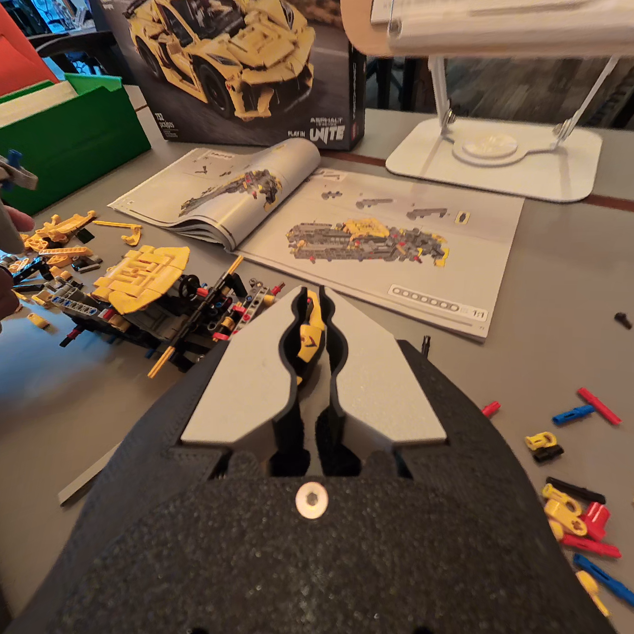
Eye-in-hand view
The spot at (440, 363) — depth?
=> Its depth is about 0.198 m.
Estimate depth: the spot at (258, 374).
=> Roughly 0.081 m from the viewpoint.
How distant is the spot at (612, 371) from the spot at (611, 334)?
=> It's about 0.031 m.
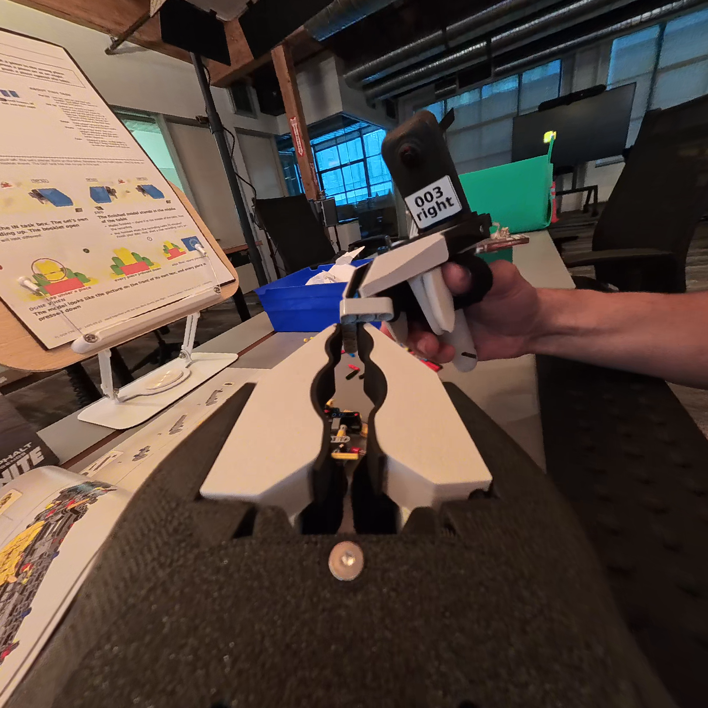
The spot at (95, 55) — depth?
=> Its depth is about 3.068 m.
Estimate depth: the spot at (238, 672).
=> Roughly 0.039 m from the viewpoint.
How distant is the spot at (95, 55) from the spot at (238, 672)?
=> It's about 5.100 m.
